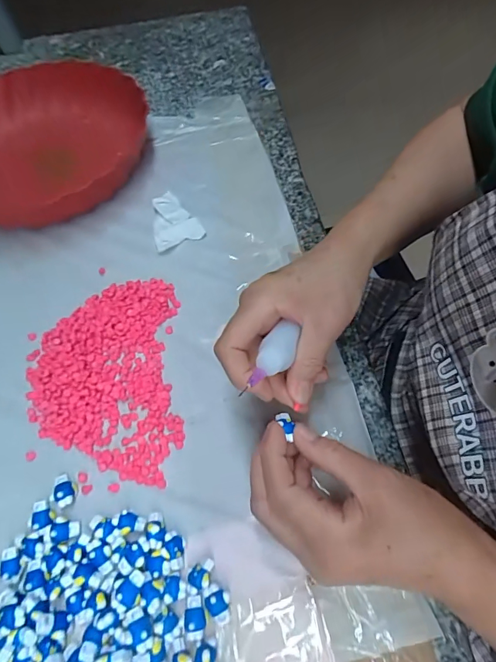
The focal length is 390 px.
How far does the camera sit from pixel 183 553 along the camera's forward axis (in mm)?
256

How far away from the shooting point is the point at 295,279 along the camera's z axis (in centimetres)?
24.8

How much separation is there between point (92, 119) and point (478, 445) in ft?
1.793

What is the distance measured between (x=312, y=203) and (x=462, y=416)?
0.264 metres

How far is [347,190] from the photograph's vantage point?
1.174 meters

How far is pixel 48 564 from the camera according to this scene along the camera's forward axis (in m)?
0.254

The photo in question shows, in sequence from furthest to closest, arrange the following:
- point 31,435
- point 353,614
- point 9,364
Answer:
1. point 9,364
2. point 31,435
3. point 353,614

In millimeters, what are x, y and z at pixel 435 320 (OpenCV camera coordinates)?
(128, -7, 263)

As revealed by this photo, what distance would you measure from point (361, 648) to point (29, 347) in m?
0.334

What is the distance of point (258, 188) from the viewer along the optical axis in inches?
16.57

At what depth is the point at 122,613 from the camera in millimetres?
229

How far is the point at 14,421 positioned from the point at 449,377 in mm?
329

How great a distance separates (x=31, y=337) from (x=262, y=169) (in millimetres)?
296

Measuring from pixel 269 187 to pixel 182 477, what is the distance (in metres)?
0.306

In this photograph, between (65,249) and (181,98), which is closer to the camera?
(65,249)

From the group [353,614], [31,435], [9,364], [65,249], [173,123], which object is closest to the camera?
[353,614]

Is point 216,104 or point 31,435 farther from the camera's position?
point 216,104

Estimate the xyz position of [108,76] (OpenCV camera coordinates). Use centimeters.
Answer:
(-16.7, -30.5, 46.4)

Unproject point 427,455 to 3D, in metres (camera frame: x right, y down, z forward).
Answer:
(0.150, 0.104, 0.325)

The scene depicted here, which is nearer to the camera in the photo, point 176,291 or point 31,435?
point 31,435

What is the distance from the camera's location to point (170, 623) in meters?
0.233

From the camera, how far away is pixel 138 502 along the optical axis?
273 mm

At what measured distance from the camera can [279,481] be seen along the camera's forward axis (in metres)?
0.219
